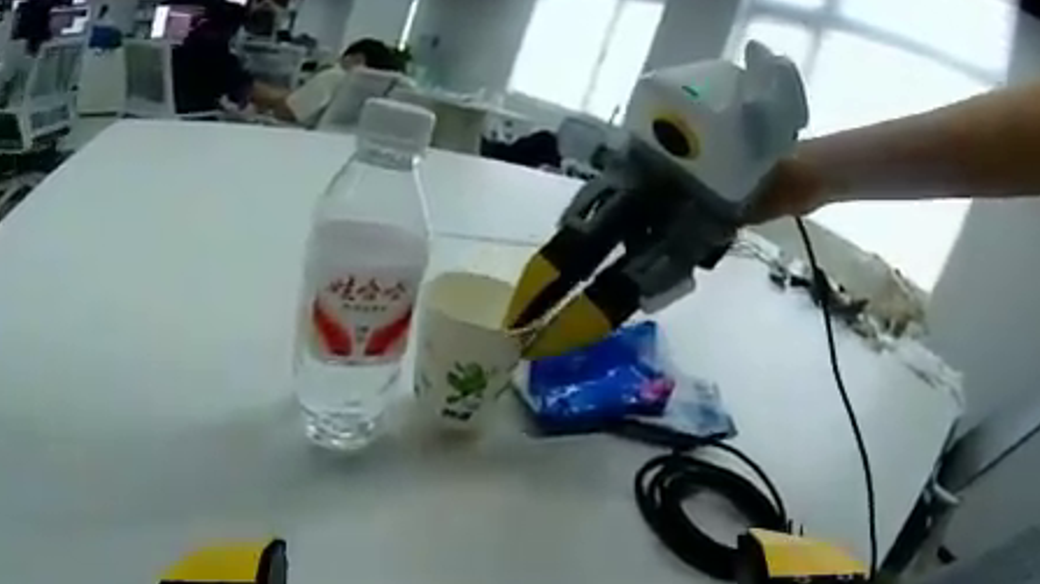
Q: Looking at the bottle, how wide is it? [centimetres]
A: 5.3 cm
Q: Need depth of the paper cup from the camera. [centimetres]
A: 26.1 cm
Q: What's the length of the vector from the bottle at x=368, y=243 to the paper cup at x=466, y=352? [centimetres]
A: 8.7 cm
